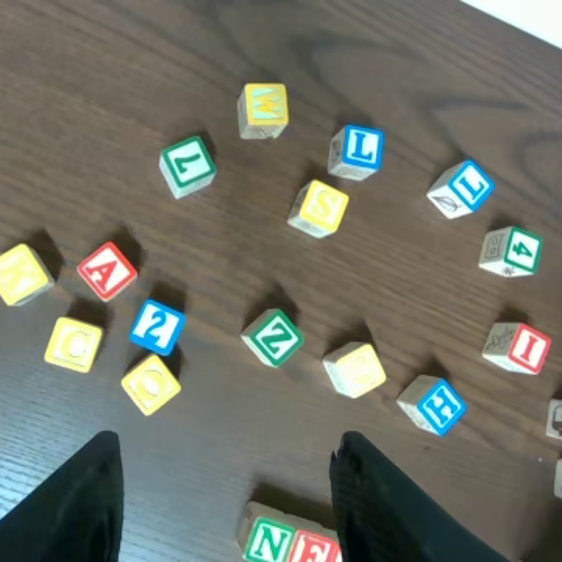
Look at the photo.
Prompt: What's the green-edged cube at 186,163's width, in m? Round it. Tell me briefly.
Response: Edge to edge, the green-edged cube at 186,163 spans 0.03 m.

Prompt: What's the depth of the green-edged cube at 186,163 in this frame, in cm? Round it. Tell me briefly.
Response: From where the picture was taken, the green-edged cube at 186,163 is about 35 cm away.

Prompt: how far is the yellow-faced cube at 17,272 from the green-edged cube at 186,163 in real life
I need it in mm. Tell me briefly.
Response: The green-edged cube at 186,163 and the yellow-faced cube at 17,272 are 133 mm apart.

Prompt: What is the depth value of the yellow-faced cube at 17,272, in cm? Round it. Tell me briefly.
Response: Looking through the camera, the yellow-faced cube at 17,272 is about 33 cm away.

